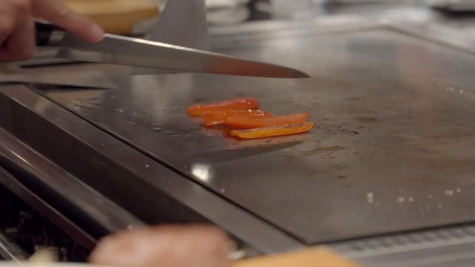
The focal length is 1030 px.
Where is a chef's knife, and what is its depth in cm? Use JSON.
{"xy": [153, 55], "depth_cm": 100.0}
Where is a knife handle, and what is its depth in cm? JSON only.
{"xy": [46, 33], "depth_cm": 110.6}
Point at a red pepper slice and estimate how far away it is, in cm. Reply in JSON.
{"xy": [272, 131], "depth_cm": 89.1}
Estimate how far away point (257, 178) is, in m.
0.795
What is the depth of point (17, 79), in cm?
106.1
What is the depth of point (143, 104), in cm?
99.7
